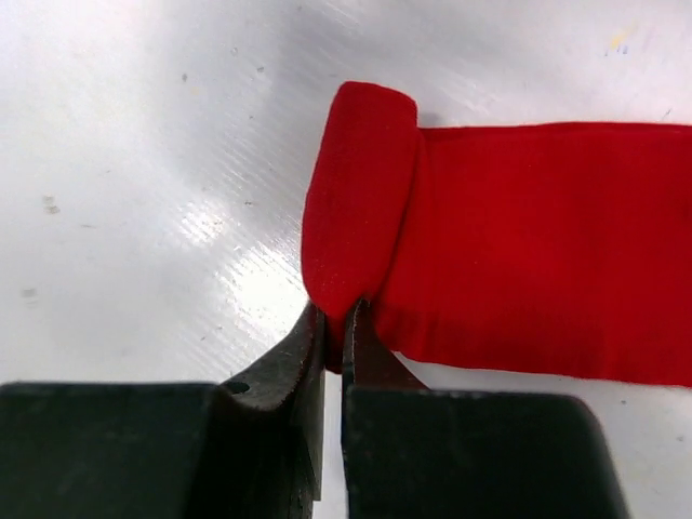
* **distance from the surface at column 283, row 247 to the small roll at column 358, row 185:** 48 mm
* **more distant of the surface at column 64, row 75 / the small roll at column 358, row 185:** The surface at column 64, row 75
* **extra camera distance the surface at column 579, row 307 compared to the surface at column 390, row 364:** 50 mm
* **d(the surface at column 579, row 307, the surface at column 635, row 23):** 99 mm
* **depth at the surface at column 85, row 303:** 184 mm
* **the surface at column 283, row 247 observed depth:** 166 mm
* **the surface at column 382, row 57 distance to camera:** 160 mm
